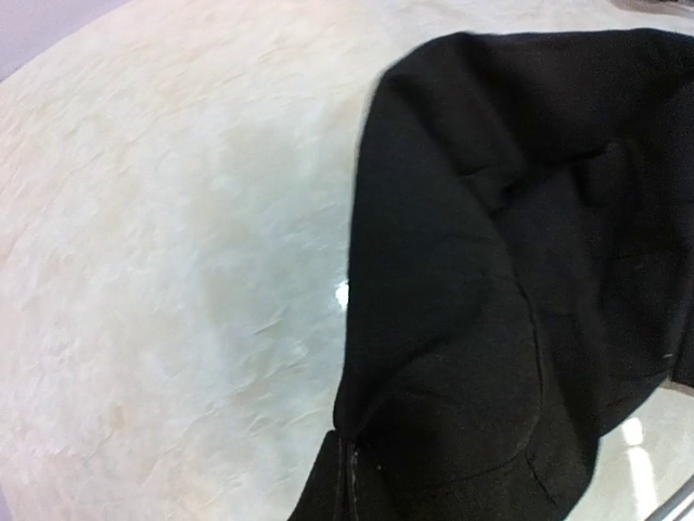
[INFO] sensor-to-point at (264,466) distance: 20 centimeters
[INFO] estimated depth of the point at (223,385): 22 centimeters
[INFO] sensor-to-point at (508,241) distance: 22 centimeters
